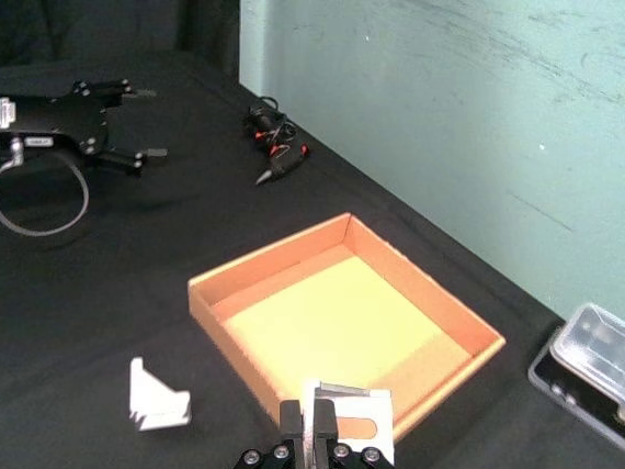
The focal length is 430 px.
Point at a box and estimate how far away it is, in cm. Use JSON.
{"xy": [326, 304], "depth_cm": 43.0}
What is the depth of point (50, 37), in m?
0.805
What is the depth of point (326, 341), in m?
0.397
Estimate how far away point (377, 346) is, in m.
0.402
